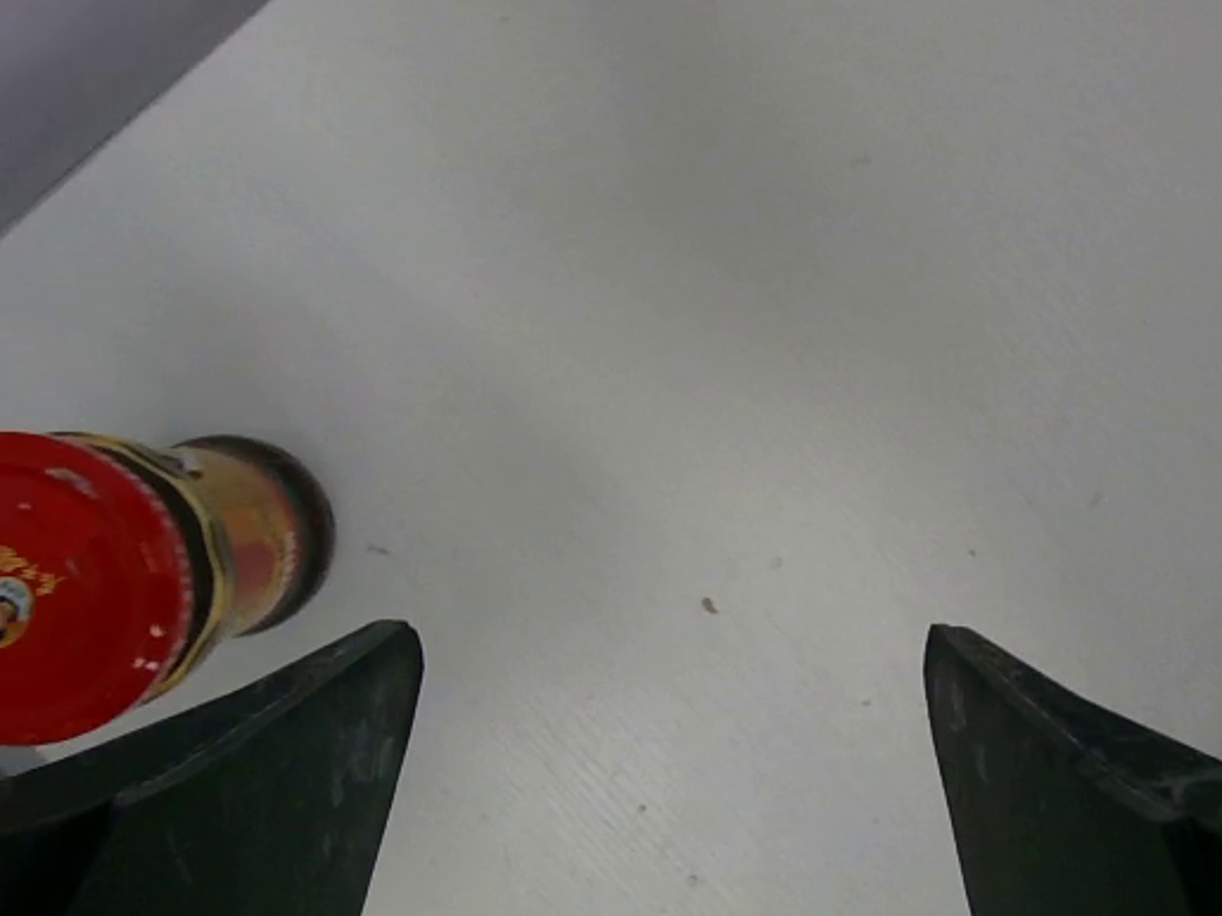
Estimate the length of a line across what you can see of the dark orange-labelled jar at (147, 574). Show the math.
True size ~ 5.7 cm
Edges: (147, 447), (147, 701)
Apparent size = 701 - 447 = 254 px
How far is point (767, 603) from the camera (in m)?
0.344
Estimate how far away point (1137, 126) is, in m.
0.341
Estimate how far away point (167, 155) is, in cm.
30.6
